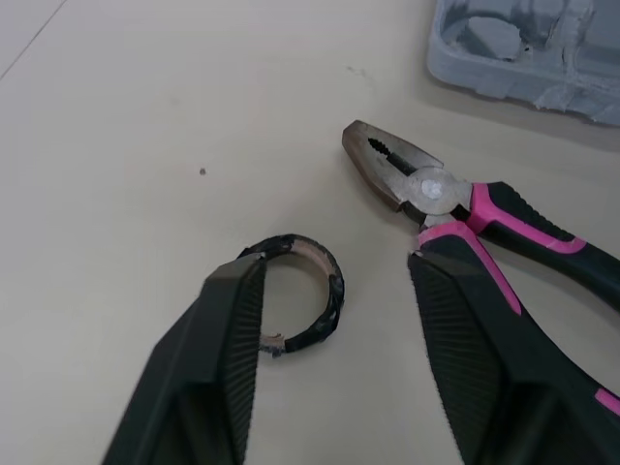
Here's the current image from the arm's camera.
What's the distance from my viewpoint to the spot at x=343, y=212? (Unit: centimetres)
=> 16.0 centimetres
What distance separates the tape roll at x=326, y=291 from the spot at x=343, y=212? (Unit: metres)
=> 0.035 metres
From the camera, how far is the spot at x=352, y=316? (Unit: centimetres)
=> 14.2 centimetres
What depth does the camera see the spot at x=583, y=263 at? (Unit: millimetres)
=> 133 millimetres
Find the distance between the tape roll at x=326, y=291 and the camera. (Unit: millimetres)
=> 147 millimetres
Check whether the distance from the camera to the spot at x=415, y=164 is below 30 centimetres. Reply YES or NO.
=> YES
